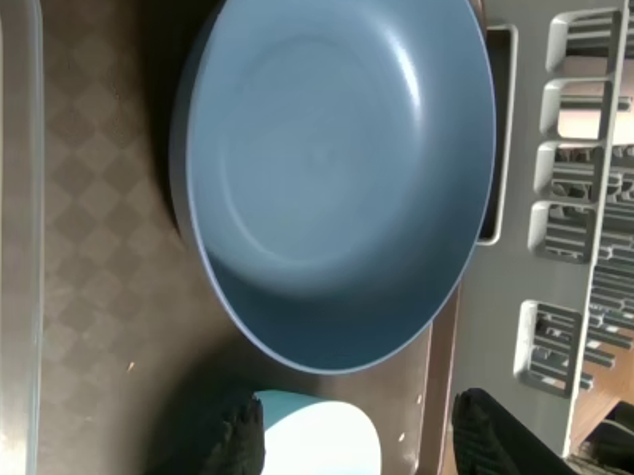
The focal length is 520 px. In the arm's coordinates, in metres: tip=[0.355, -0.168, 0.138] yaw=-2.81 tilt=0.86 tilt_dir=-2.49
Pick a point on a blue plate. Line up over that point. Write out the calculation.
Blue plate: pixel (338, 152)
Where the gripper would land: (60, 265)
Gap right in the picture ≈ 0.141 m
Gap up in the picture ≈ 0.036 m
Picture right, in the arm's axes = (cos(yaw), sin(yaw)) = (cos(-2.81), sin(-2.81)) = (-0.946, -0.326)
Picture up, in the arm's axes = (-sin(yaw), cos(yaw)) = (0.326, -0.946)
Move = gap right * picture right + gap up * picture up = 0.141 * (-0.946, -0.326) + 0.036 * (0.326, -0.946) = (-0.122, -0.080) m
New position = tip + move = (0.355, -0.168) + (-0.122, -0.080) = (0.233, -0.248) m
Length of the move = sqrt((-0.122)^2 + (-0.080)^2) = 0.146 m
Lined up before moving (within 0.02 m)? 0.146 >= 0.02, so no
